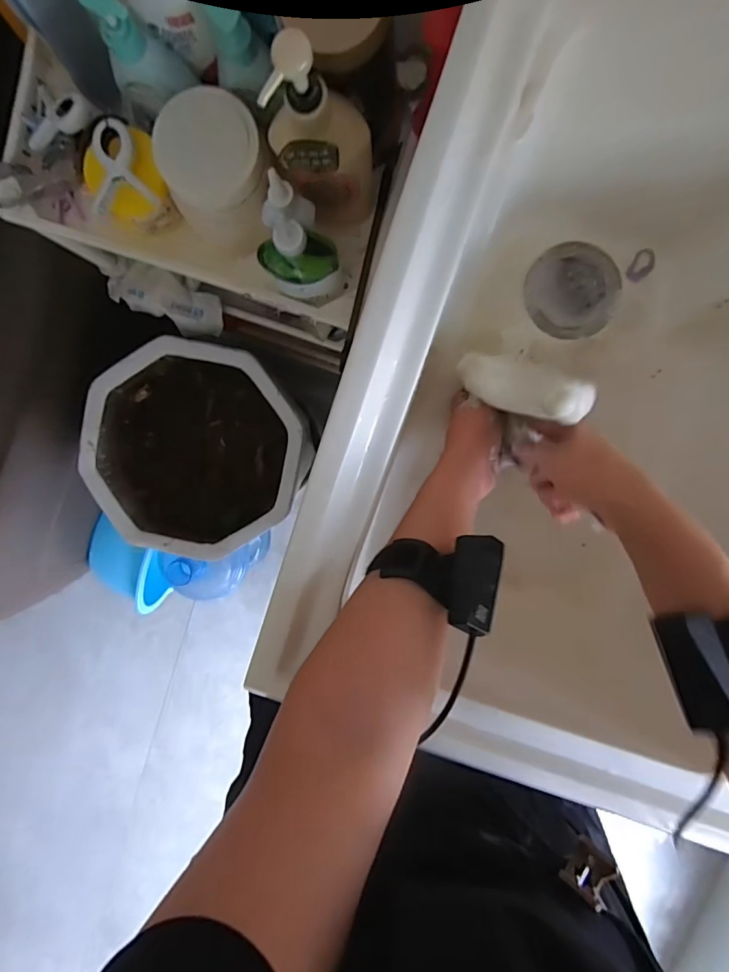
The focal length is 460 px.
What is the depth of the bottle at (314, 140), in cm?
42.8
